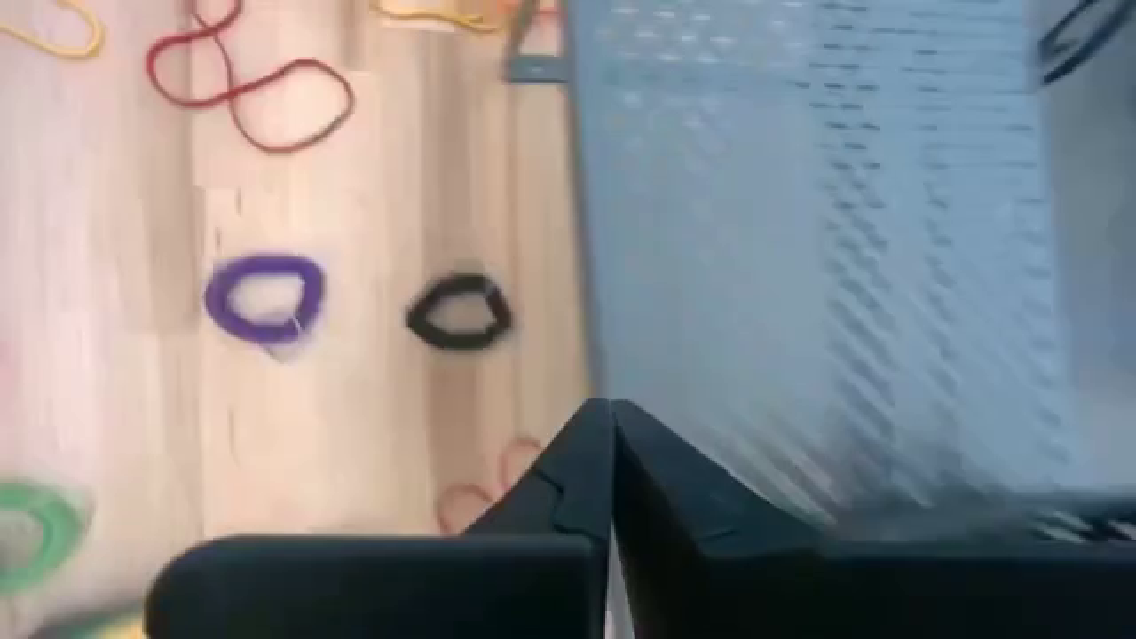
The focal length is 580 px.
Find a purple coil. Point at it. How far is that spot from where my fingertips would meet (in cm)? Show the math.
Where the fingertips would meet: pixel (618, 421), depth: about 10.9 cm
Purple coil: pixel (258, 265), depth: about 29.1 cm
Ahead = object depth - fingertip depth = 29.1 - 10.9 = 18.2 cm
Right of the fingertips: about -16.6 cm
Down from the fingertips: about -4.8 cm
Total distance = sqrt(ahead^2 + right^2 + down^2) = sqrt(18.2^2 + (-16.6)^2 + (-4.8)^2) = 25.1 cm
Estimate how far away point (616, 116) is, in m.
0.20
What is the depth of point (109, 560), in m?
0.27
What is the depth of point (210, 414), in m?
0.28
